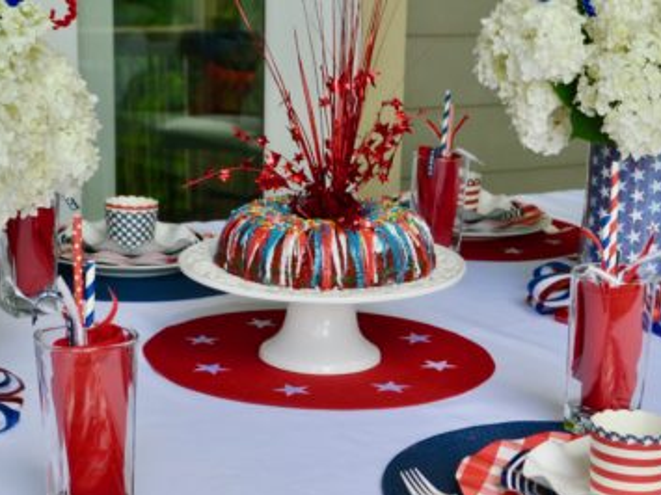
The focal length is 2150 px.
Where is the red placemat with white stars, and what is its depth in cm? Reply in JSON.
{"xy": [269, 386], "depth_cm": 215.9}
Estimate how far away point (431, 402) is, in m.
2.107
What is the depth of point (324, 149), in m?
2.230
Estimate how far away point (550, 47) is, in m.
2.302
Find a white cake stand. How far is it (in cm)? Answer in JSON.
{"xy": [317, 311], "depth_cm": 221.7}
